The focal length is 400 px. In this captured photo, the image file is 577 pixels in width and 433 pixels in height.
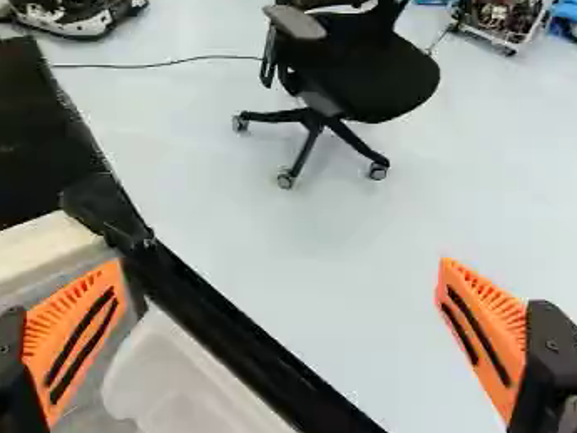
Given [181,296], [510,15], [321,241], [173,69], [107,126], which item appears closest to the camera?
[181,296]

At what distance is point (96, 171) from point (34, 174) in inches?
2.18

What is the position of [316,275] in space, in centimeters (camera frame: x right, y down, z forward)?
(8.8, 18.0, 128.1)

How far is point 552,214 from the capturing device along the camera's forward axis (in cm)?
158.5

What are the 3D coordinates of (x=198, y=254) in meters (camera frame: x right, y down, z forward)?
(-0.287, 0.119, 1.276)

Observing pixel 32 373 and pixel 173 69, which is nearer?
pixel 32 373

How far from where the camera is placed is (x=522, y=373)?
4.84 inches

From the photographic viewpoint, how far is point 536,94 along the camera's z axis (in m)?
2.19

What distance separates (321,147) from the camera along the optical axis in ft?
5.52

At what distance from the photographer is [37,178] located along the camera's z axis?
368mm

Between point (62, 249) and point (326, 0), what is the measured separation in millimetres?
1247

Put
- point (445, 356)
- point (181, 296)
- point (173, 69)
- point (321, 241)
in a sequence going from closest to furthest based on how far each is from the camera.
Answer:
point (181, 296), point (445, 356), point (321, 241), point (173, 69)

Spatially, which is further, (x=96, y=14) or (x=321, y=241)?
(x=96, y=14)

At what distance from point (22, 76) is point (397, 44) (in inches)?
49.12

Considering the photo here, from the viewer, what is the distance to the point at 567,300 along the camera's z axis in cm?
133.4

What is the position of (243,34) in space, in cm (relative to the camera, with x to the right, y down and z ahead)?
(-26.8, -107.9, 226.9)

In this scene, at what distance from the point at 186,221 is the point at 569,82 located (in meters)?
2.38

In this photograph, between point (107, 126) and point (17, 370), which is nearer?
point (17, 370)

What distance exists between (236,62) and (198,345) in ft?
6.45

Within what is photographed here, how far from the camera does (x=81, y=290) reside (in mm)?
151

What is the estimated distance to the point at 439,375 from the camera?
1.13 metres

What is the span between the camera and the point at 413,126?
1866 millimetres

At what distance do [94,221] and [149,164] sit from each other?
1.24 meters
